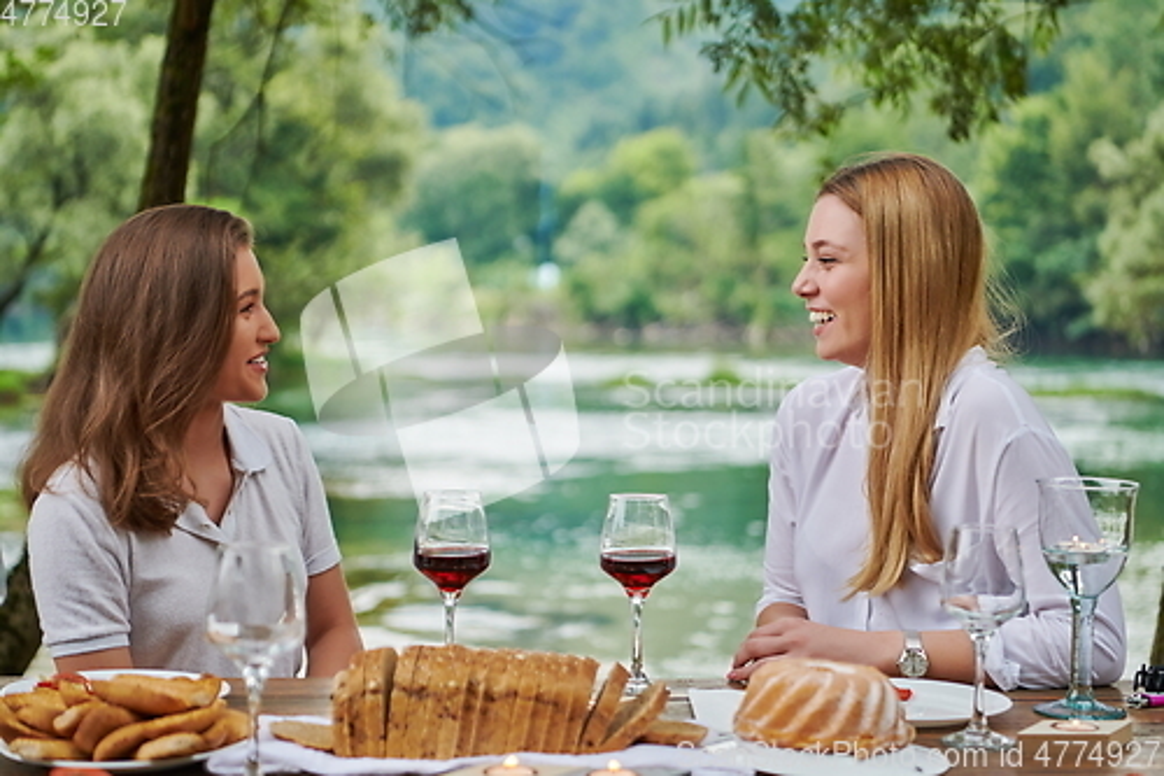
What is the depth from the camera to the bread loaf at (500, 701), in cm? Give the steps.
Opposite edges: (332, 701), (666, 701)
True size parallel to the image plane: about 34.0 cm
Apparent size = 666 - 332 = 334 px
Focal length: about 1450 px
Depth = focal length * true size / apparent size = 1450 * 34.0 / 334 = 147.6 cm
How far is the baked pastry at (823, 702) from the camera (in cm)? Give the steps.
Opposite edges: (736, 711), (913, 732)
True size parallel to the image plane: about 18.4 cm
Apparent size = sqrt((913 - 736)^2 + (732 - 711)^2) = 178 px
Depth = focal length * true size / apparent size = 1450 * 18.4 / 178 = 149.9 cm
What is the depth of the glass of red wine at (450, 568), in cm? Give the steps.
Opposite edges: (451, 490), (451, 643)
True size parallel to the image plane: about 19.2 cm
Apparent size = 643 - 490 = 153 px
Depth = focal length * true size / apparent size = 1450 * 19.2 / 153 = 182.0 cm
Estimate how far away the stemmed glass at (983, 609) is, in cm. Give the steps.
Opposite edges: (983, 525), (983, 750)
True size parallel to the image plane: about 23.1 cm
Apparent size = 750 - 525 = 225 px
Depth = focal length * true size / apparent size = 1450 * 23.1 / 225 = 148.9 cm
